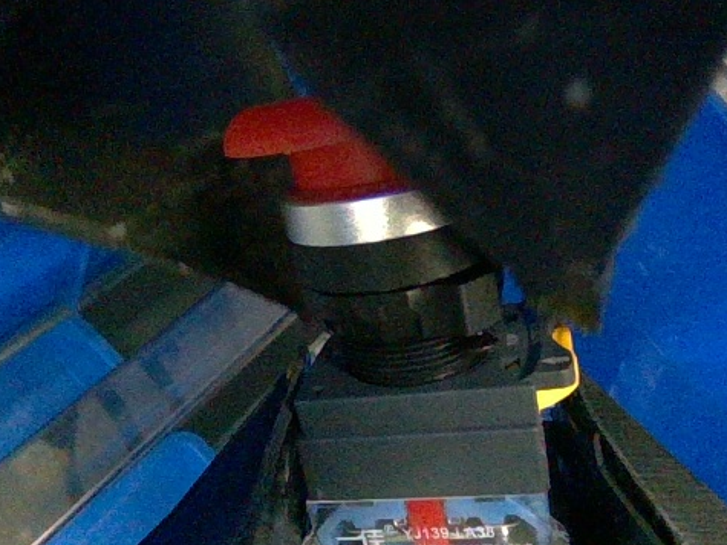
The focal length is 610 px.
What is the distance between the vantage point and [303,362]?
9.2 centimetres

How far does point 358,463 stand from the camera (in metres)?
0.078

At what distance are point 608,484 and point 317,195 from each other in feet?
0.163

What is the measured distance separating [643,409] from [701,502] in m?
0.447

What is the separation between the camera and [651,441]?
0.076m

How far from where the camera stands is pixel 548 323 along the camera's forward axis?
0.272ft

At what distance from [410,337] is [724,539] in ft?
0.129

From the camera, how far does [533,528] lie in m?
0.076

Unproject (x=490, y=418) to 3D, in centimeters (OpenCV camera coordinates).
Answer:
(1.5, 1.8, 7.4)

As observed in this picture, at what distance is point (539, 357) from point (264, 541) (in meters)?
0.039

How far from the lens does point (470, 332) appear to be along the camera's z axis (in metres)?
0.074

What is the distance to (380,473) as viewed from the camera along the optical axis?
78 millimetres

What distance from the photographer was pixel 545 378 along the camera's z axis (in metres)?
0.075

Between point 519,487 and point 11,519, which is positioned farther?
point 11,519

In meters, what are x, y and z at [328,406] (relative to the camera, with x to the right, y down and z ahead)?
(-0.004, 0.017, 0.078)

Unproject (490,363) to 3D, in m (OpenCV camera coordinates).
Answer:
(0.016, 0.011, 0.077)

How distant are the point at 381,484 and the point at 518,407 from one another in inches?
0.79

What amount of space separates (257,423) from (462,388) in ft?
0.087

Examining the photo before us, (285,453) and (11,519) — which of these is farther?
(11,519)

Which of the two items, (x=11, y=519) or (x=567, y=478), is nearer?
(x=567, y=478)

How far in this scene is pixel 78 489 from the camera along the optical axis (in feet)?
0.883
